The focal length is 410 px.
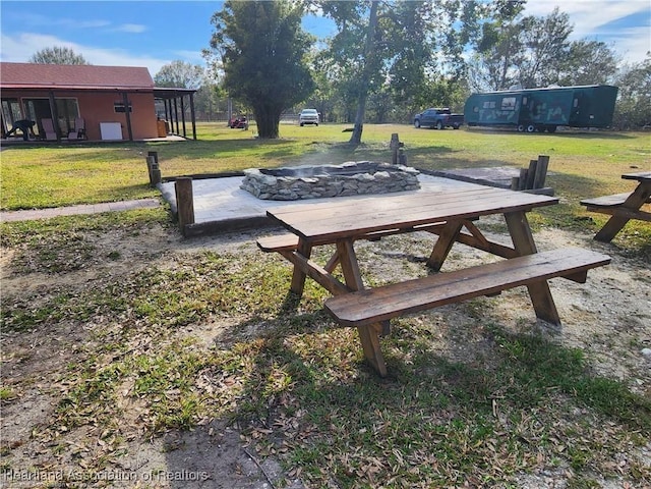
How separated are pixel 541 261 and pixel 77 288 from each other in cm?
339

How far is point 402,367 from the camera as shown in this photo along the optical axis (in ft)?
7.33

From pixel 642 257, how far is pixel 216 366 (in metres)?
4.10

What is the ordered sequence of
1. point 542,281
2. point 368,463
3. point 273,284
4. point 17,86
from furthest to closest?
1. point 17,86
2. point 273,284
3. point 542,281
4. point 368,463

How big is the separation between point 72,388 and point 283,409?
110 cm

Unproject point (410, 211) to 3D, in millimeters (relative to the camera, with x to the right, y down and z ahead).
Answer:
(549, -214, 2627)

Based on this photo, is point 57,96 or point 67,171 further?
point 57,96

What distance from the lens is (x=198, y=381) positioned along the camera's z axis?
6.98ft

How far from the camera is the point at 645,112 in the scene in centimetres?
2461

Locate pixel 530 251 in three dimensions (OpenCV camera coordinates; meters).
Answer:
(1.41, 0.05, 2.80)

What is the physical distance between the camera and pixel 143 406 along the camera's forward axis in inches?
76.3

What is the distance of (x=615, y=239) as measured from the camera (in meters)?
4.44

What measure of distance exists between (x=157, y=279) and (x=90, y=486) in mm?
1976

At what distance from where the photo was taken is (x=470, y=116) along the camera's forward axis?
1093 inches

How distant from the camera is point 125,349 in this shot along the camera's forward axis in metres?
2.41

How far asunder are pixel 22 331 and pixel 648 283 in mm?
4668

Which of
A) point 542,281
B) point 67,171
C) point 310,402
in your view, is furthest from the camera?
point 67,171

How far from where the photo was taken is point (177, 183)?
428cm

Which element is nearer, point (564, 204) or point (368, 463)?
point (368, 463)

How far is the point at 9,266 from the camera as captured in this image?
3643mm

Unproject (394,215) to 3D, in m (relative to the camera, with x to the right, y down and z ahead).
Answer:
(0.42, -0.18, 2.51)

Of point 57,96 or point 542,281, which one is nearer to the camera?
point 542,281

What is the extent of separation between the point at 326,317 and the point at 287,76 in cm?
1678
